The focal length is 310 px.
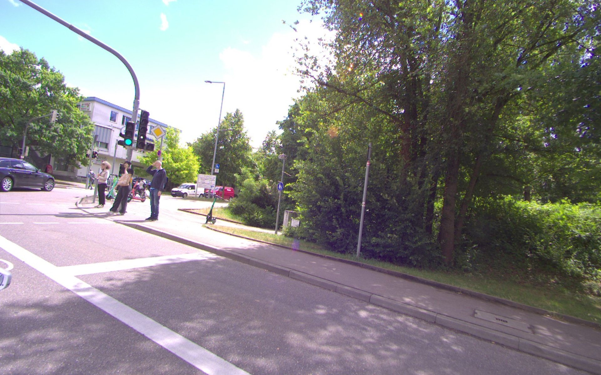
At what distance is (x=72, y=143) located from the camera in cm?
3136

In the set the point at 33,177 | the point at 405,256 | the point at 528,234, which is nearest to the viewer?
the point at 405,256

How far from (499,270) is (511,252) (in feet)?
4.69

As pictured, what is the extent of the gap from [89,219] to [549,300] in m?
11.9

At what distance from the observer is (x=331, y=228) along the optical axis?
919 cm

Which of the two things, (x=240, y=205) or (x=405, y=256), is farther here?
(x=240, y=205)

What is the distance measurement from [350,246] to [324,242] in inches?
42.3

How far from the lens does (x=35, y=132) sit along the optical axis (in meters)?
30.4

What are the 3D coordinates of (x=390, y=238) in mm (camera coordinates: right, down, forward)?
(2472, 1152, 8625)

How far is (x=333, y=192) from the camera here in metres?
9.04

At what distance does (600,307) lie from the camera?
22.5 feet

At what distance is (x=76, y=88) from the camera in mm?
33399

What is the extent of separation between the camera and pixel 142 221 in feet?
32.1

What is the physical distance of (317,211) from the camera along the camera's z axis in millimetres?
8897

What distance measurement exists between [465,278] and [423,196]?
231 cm

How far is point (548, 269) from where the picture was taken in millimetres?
9471

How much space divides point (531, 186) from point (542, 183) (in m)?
11.6

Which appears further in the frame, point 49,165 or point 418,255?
point 49,165

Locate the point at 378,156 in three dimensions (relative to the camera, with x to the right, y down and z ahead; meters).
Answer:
(2.28, -1.14, 9.20)

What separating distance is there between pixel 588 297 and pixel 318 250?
6.91 meters

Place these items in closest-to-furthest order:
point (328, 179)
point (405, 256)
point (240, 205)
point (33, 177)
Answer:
1. point (405, 256)
2. point (328, 179)
3. point (33, 177)
4. point (240, 205)

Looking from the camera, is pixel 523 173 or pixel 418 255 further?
pixel 523 173

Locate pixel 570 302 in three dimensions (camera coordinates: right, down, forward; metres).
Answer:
(5.86, 2.23, 6.73)
